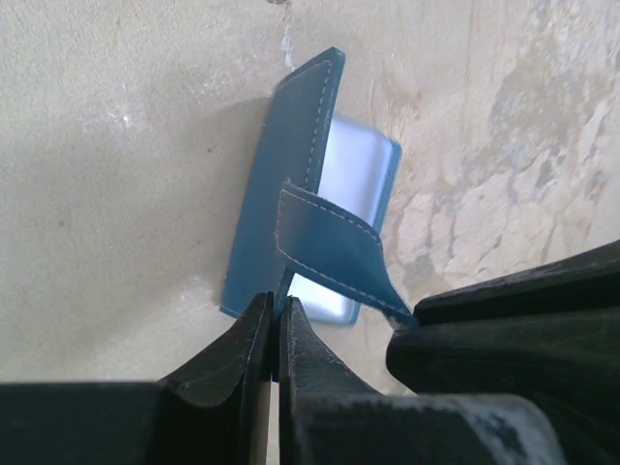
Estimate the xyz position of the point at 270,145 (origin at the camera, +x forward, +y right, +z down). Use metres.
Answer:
(0.166, -0.016, -0.035)

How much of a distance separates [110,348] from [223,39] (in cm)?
14.6

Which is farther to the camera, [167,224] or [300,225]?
[167,224]

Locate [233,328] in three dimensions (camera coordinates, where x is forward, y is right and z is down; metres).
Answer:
(0.109, -0.020, 0.025)

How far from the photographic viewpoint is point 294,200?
12.3 cm

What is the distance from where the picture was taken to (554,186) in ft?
1.006

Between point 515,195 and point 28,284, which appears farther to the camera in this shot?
point 515,195

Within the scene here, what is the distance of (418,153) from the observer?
24.4 cm

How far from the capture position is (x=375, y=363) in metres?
0.253

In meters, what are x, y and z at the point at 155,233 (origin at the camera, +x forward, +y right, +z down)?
(0.183, -0.068, 0.000)

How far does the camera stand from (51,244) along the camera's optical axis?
0.165 m

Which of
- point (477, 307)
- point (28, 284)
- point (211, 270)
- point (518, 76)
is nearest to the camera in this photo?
point (477, 307)

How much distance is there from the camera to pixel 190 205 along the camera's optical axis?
0.618ft

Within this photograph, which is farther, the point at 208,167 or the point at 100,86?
the point at 208,167

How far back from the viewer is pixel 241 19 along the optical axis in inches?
7.34

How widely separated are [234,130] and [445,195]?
5.43 inches

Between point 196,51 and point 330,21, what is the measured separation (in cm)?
7.0

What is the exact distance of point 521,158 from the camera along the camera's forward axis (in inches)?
11.24

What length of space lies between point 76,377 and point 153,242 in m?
0.067

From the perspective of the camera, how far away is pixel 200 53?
0.593ft

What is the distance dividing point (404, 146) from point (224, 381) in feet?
0.633

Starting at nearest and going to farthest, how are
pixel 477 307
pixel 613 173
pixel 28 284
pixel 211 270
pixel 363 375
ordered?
pixel 477 307 < pixel 28 284 < pixel 211 270 < pixel 363 375 < pixel 613 173
